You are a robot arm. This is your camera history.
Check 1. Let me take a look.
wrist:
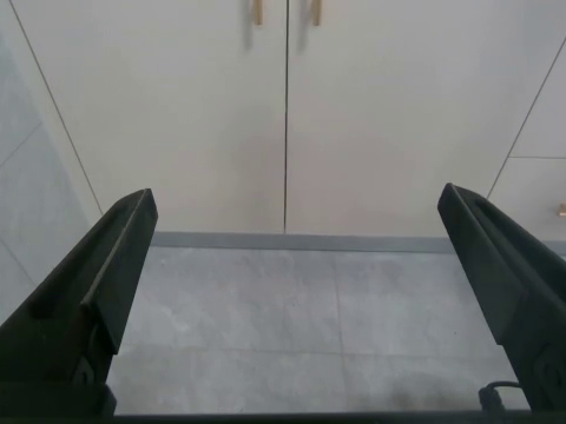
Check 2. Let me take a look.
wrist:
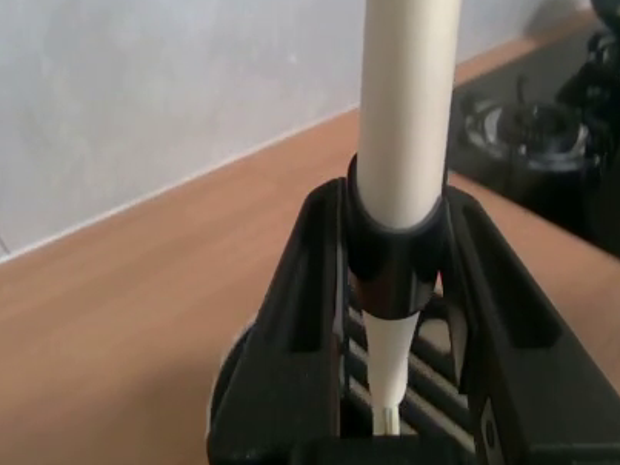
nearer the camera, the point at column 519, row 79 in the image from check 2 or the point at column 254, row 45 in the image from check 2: the point at column 254, row 45 in the image from check 2
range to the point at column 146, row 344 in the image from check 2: 19.0 in
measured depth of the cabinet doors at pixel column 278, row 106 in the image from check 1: 25.6 in
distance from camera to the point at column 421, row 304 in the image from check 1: 34.3 in
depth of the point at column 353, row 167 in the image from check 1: 29.2 in
